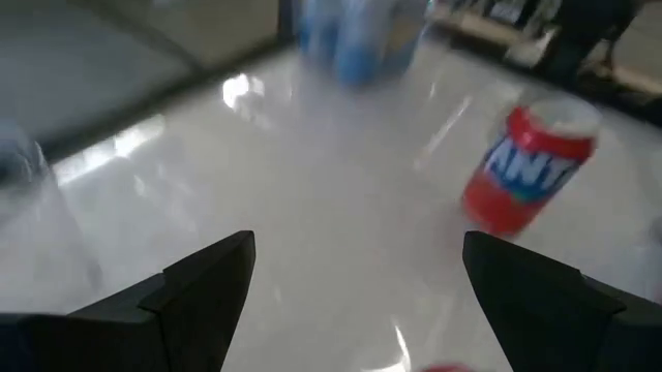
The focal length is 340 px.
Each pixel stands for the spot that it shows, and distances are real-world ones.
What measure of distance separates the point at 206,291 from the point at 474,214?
0.926ft

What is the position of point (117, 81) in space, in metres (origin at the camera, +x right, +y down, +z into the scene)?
(-1.244, -0.623, 1.911)

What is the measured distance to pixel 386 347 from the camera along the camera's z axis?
0.775ft

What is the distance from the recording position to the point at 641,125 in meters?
0.49

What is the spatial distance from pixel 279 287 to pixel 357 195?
0.12 meters

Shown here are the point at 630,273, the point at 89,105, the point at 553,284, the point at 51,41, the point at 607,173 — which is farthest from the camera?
the point at 51,41

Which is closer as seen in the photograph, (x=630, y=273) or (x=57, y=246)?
(x=57, y=246)

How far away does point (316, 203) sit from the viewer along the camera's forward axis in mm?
319

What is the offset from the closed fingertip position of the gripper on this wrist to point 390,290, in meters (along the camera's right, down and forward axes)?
(0.035, 0.062, 0.157)

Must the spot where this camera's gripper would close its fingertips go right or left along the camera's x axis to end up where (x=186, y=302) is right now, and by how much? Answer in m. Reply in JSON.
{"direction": "left", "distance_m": 0.039}

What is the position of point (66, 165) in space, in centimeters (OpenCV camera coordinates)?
(-25.3, -2.2, 31.5)

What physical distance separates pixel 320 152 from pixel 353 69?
0.14 meters

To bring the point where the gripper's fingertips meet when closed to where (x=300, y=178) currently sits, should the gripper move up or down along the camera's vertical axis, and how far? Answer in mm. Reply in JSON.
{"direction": "up", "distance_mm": 30}

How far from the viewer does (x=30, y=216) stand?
273 millimetres

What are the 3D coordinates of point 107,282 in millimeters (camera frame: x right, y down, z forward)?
(-167, 69, 245)

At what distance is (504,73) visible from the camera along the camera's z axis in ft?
1.81

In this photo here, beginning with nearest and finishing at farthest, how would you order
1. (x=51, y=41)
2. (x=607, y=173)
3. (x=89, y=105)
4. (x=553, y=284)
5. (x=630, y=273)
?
1. (x=553, y=284)
2. (x=630, y=273)
3. (x=607, y=173)
4. (x=89, y=105)
5. (x=51, y=41)

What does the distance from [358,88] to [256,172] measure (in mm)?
207

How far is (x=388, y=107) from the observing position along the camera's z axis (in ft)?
1.45

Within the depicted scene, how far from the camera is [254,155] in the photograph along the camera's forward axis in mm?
353

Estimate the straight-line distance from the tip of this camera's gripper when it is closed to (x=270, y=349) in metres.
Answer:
0.16

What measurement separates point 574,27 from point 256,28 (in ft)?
8.29

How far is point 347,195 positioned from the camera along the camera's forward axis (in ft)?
1.08

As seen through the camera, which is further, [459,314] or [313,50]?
[313,50]

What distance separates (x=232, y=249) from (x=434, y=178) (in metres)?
0.31

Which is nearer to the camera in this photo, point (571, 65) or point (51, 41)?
point (571, 65)

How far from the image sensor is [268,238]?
0.29m
